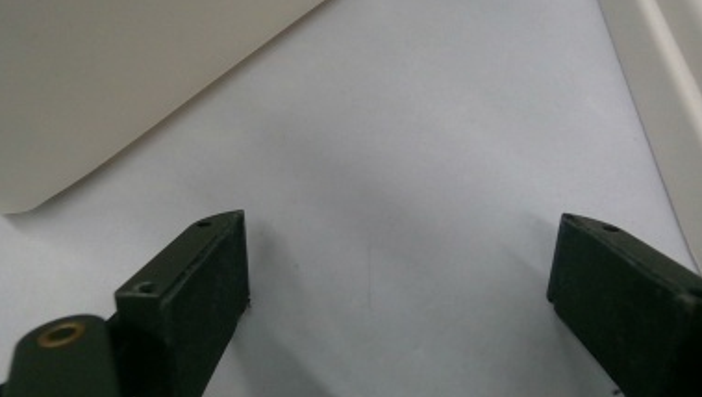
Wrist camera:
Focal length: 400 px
The surface at 458,6 lies at roughly 159 millimetres from the camera.
The surface at 580,329 lies at roughly 81 millimetres from the camera.
The surface at 100,201 lies at roughly 119 millimetres from the camera.
The surface at 267,93 lies at roughly 138 millimetres from the camera.
The surface at 139,56 lies at roughly 106 millimetres from the camera.
The surface at 551,93 lies at roughly 137 millimetres from the camera.
The scene depth at the surface at 352,320 is 103 millimetres.
